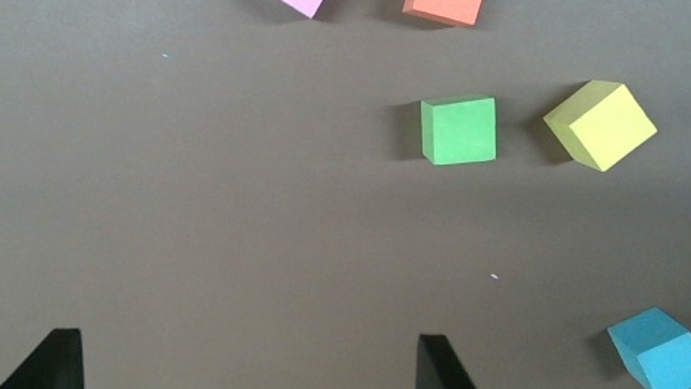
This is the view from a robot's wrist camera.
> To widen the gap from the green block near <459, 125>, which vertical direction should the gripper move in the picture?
Down
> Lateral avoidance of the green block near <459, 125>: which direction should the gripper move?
Left
